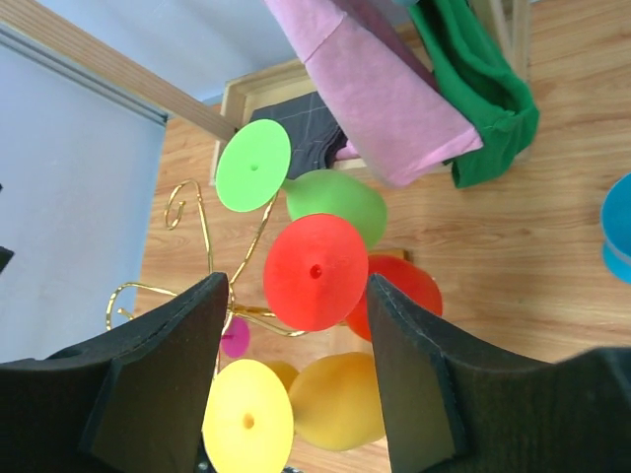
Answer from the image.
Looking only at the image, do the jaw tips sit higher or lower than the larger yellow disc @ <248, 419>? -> Higher
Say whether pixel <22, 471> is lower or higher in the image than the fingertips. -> Lower
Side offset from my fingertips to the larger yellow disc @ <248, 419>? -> Left by 3.4 centimetres
